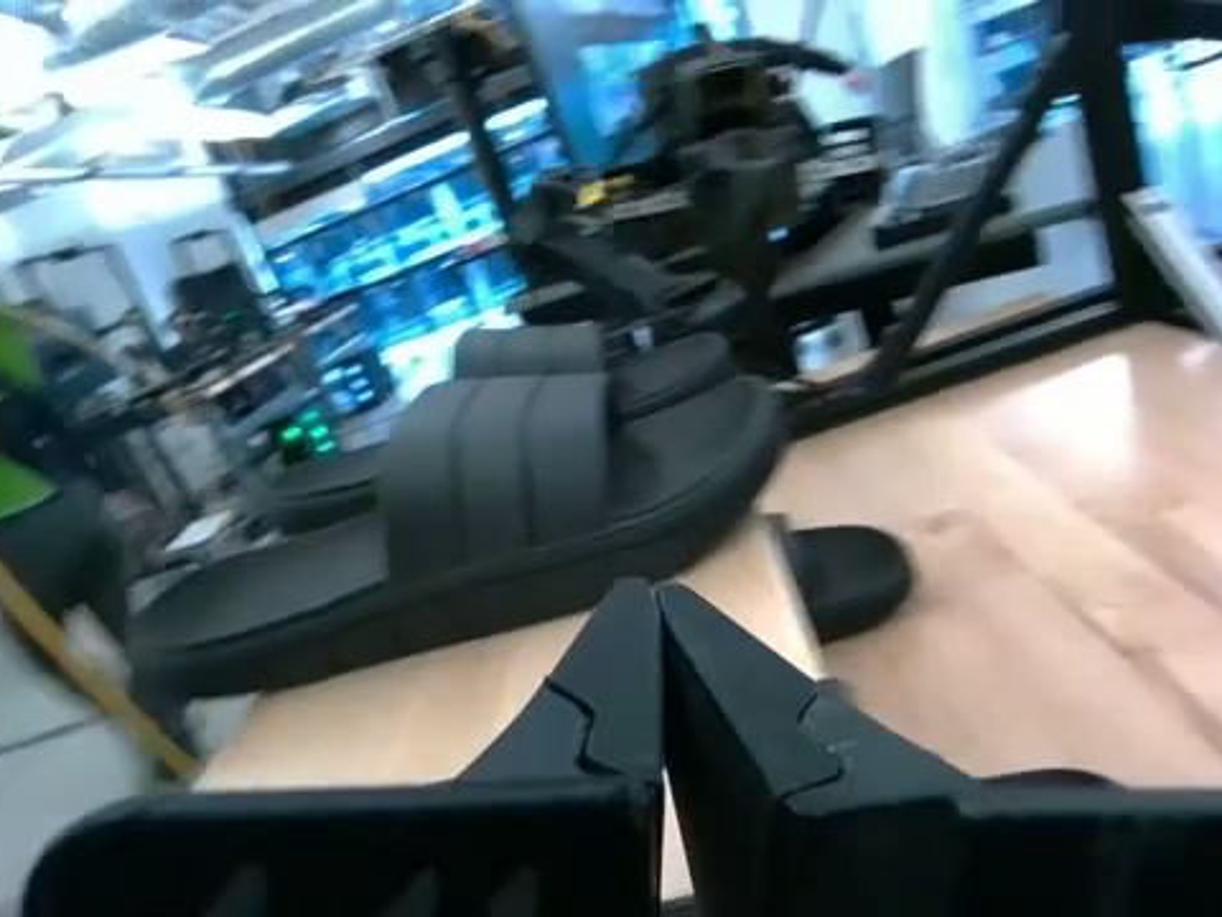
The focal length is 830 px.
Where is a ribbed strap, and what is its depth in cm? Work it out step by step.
Location: (497, 447)
Endpoints: (379, 482), (608, 470)
Size in pixels = √((608 - 379)² + (482 - 470)²) = 229 px
Real size ≈ 7.6 cm
Depth = focal length · real size / size in pixels = 830 · 7.6 / 229 = 27.5 cm
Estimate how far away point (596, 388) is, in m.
0.292
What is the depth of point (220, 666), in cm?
29.1
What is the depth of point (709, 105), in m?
0.524
